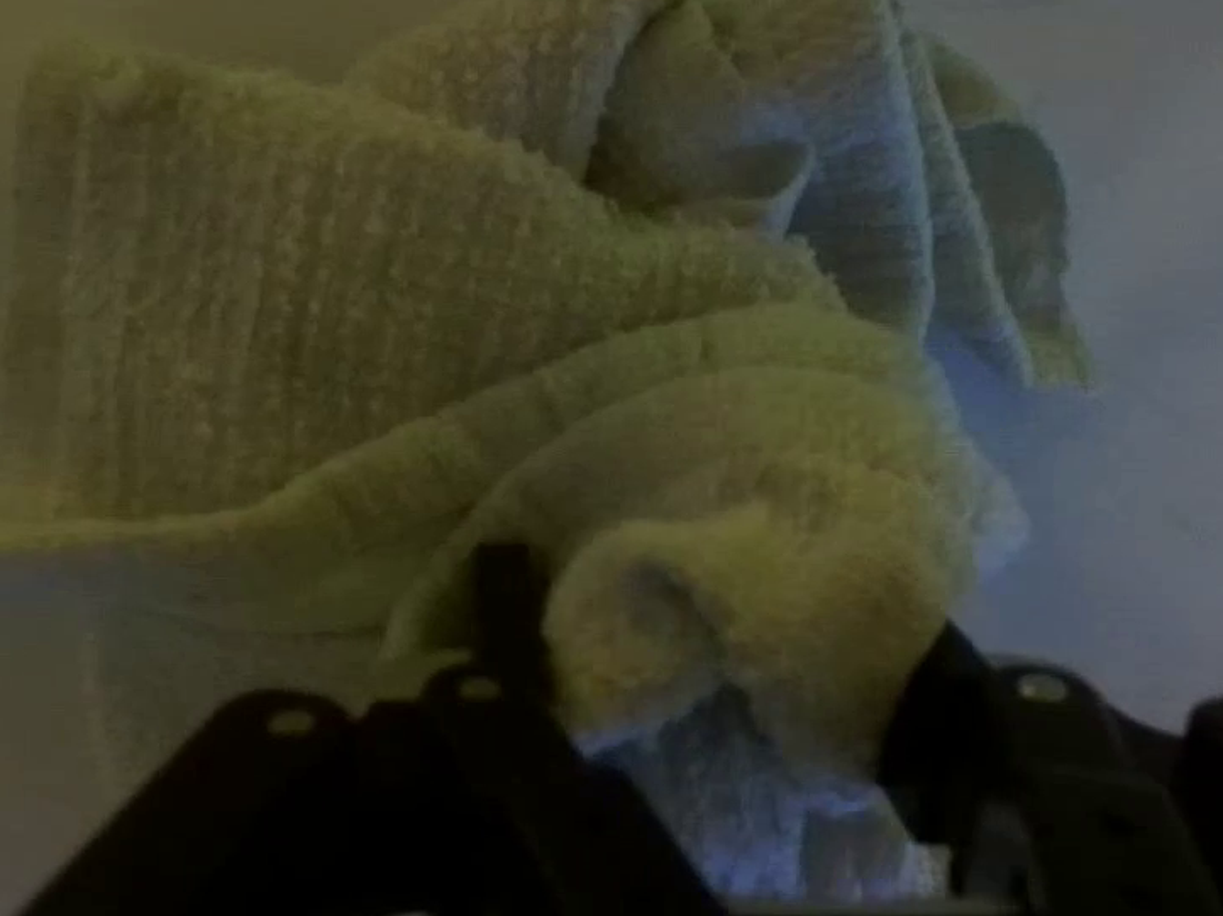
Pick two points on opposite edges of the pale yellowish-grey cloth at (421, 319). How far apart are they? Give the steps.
Physical size ~ 12.9 cm
Endpoints: (19, 217), (987, 465)
Size in the image = sqrt((987 - 19)**2 + (465 - 217)**2) = 999 px
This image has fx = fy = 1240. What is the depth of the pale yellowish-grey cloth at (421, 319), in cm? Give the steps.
Depth = focal length * physical size / size in the image = 1240 * 12.9 / 999 = 16.0 cm
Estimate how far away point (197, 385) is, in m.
0.165
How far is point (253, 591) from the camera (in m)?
0.172
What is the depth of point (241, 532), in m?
0.164
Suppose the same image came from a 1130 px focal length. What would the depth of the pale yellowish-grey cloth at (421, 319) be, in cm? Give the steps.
Depth = focal length * physical size / size in the image = 1130 * 12.9 / 999 = 14.6 cm
